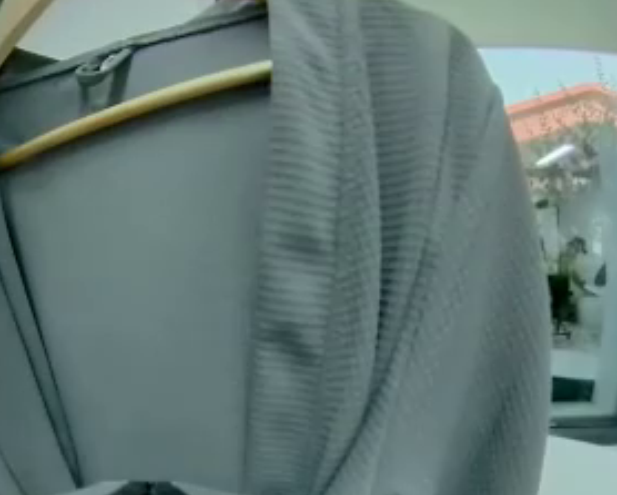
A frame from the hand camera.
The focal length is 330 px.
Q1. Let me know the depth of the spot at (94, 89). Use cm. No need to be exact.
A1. 17 centimetres.

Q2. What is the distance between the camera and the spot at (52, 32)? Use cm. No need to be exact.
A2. 107 centimetres.

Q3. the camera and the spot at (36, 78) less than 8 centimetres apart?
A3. No.

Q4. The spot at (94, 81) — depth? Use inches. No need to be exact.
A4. 7 inches.

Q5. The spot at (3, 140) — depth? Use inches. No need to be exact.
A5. 6 inches.

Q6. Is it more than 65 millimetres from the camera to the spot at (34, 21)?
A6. Yes.

